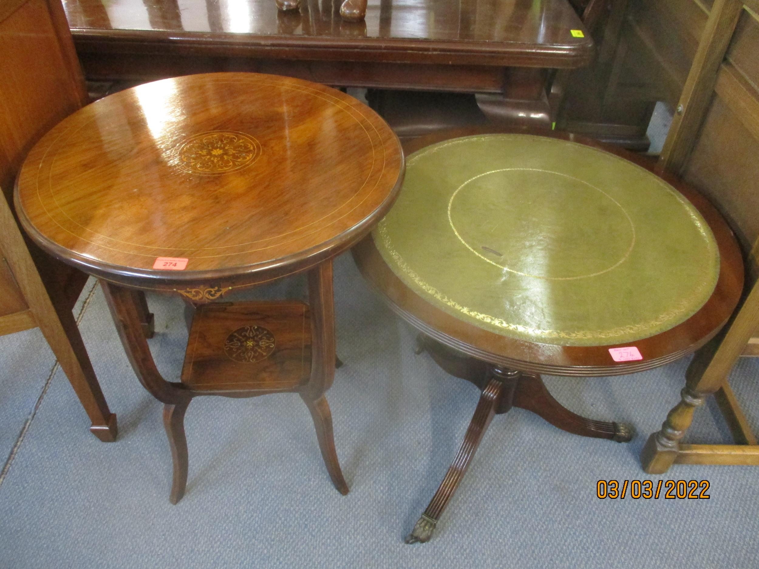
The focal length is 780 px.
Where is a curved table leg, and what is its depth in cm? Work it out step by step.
Position in the image: (322, 364)
Edges: (320, 264), (343, 494)
Size in the image = sqrt((343 - 320)^2 + (494 - 264)^2) = 231 px
Real size: about 46.0 cm
Depth = focal length * real size / size in the image = 780 * 46.0 / 231 = 155.3 cm
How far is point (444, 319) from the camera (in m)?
1.457
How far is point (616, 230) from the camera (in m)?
1.673
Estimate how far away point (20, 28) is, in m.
1.564
